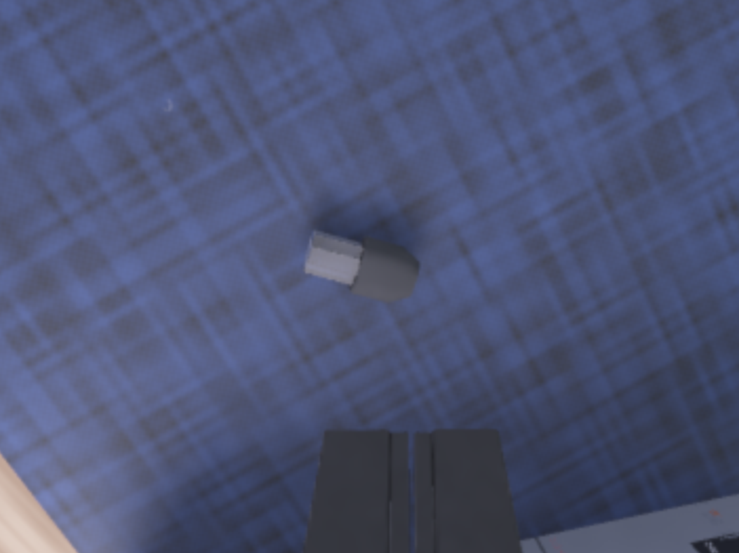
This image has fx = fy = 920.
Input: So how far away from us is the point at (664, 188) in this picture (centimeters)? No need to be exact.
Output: approx. 29 cm
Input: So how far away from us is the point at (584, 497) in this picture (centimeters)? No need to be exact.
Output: approx. 31 cm
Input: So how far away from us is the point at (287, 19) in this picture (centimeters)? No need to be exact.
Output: approx. 26 cm
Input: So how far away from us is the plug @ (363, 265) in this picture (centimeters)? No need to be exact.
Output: approx. 27 cm
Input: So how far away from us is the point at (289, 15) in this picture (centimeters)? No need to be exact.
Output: approx. 26 cm
